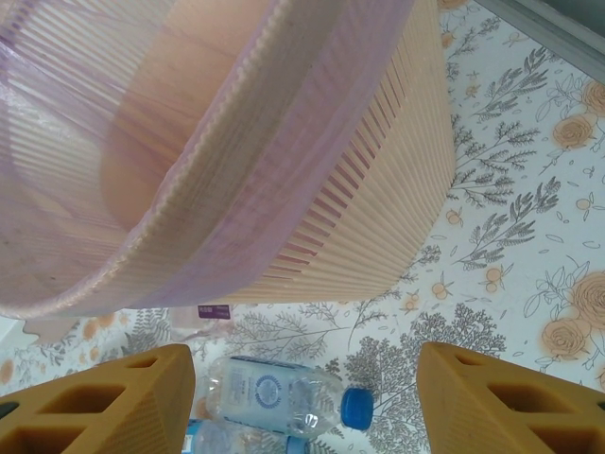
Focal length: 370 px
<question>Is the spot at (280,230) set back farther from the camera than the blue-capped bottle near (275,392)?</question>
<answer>No</answer>
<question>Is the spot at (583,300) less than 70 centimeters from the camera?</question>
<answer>Yes</answer>
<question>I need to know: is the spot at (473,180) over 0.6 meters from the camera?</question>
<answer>No</answer>
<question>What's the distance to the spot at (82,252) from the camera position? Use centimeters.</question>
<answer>Approximately 19.4 centimeters</answer>
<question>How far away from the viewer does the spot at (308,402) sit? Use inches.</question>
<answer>Approximately 12.8 inches</answer>
